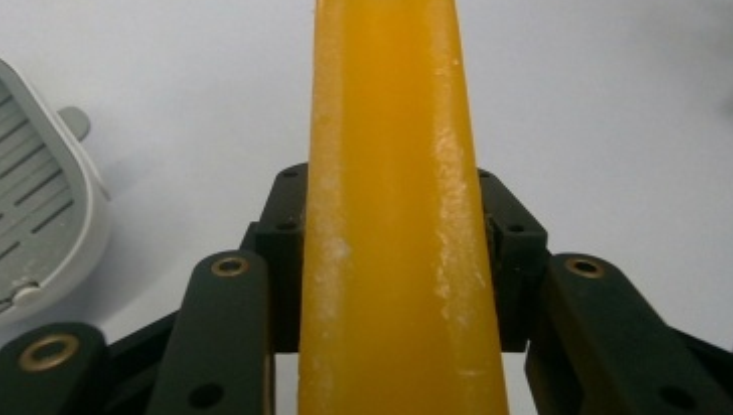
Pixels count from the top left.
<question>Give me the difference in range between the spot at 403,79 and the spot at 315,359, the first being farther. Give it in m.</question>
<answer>It's 0.021 meters farther away.</answer>
